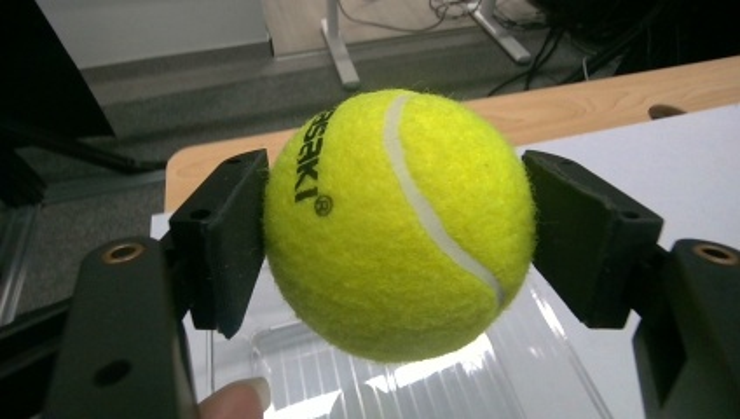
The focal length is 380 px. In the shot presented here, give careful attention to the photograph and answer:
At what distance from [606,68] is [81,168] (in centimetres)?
202.5

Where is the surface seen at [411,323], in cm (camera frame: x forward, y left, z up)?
(6.8, -0.7, -2.1)

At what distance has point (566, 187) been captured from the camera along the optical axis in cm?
8.3

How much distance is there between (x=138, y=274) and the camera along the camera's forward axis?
2.55 inches

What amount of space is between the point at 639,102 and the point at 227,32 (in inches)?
63.60

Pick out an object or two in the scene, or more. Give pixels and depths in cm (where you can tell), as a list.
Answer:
- yellow tennis ball [398,226]: 6.3 cm
- clear plastic tray [487,381]

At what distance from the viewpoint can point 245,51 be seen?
1673 millimetres

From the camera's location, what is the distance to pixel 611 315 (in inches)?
3.09

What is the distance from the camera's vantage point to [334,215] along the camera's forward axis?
65 mm

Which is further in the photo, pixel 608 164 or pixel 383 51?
pixel 383 51

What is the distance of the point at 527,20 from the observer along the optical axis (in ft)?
6.657

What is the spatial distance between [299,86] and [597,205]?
163.5cm

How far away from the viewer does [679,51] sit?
1.348m

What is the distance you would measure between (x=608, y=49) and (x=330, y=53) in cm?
112.2

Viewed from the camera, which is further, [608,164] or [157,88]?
[157,88]

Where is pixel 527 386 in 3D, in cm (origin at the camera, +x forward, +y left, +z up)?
(23.0, -9.6, -10.8)

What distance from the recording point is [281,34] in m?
1.845

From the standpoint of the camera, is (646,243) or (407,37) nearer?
(646,243)
